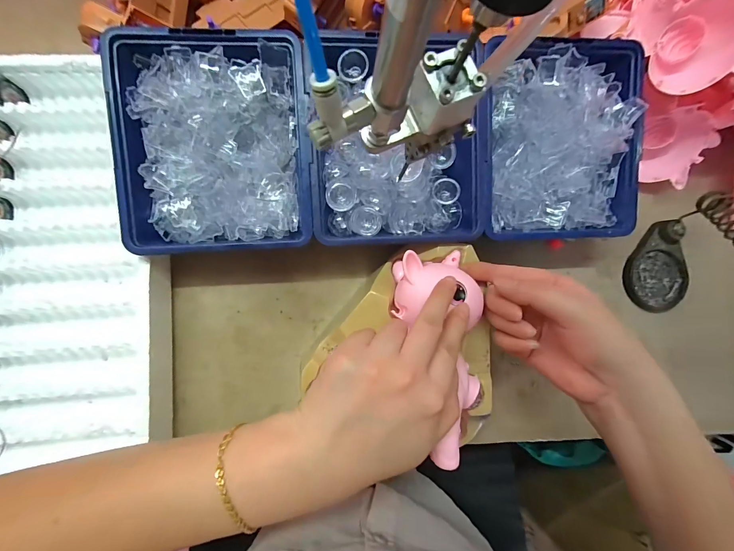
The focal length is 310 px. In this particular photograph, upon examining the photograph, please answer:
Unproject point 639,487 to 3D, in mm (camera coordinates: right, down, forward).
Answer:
(191, 149, 221)

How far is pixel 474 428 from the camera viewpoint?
0.897 feet

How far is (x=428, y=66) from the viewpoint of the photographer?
0.376 feet

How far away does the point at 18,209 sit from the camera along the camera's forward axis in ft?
0.898

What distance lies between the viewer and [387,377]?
0.175 metres

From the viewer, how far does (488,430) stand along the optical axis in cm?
31.6

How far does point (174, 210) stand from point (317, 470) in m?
0.213

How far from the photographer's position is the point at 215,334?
292mm

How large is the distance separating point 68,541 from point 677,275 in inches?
21.14

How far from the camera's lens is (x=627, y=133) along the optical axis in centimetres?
26.7

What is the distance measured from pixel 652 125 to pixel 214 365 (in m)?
0.501

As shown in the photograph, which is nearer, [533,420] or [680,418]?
[680,418]

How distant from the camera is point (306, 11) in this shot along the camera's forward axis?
7.9 centimetres

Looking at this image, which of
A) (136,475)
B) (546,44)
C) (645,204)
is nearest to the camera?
(136,475)

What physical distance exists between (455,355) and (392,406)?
0.187ft

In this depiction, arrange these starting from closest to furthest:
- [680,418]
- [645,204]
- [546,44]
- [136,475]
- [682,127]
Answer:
[136,475]
[680,418]
[546,44]
[682,127]
[645,204]

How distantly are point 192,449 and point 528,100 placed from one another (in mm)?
368

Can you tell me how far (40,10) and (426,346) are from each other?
0.477 meters

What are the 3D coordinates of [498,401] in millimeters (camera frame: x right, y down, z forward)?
(135, 130, 323)

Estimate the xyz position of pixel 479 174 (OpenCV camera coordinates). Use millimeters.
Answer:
(95, -85, 265)

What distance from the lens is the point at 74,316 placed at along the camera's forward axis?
0.269m

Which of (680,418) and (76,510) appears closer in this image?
(76,510)

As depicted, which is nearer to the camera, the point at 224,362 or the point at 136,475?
the point at 136,475
